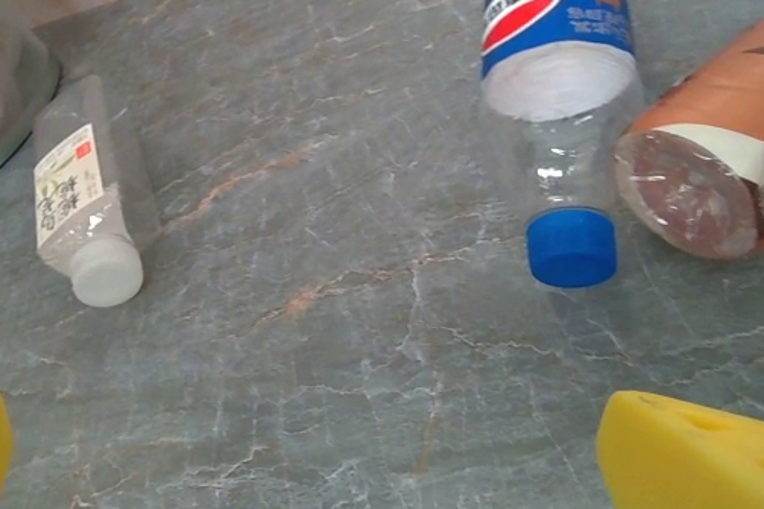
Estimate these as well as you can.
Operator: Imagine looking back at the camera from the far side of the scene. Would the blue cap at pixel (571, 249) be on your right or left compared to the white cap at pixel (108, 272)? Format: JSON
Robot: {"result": "left"}
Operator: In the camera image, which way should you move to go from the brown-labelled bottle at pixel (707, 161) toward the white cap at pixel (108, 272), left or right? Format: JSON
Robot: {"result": "left"}
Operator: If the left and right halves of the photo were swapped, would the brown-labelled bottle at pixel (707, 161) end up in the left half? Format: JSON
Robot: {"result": "yes"}
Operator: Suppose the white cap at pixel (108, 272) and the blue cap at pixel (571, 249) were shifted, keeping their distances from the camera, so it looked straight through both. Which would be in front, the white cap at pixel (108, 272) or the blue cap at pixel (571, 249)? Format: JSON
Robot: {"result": "the blue cap"}
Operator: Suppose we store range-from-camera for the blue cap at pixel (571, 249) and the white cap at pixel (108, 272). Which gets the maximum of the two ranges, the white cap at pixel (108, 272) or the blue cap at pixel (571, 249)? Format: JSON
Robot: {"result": "the white cap"}
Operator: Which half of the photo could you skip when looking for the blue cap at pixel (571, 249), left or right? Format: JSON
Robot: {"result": "left"}
